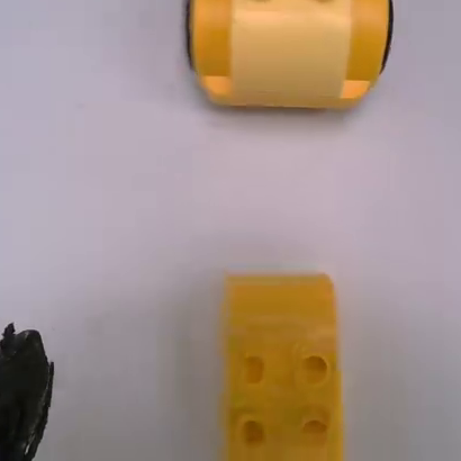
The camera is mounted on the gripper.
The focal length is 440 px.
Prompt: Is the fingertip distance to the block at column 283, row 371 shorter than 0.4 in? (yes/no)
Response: no

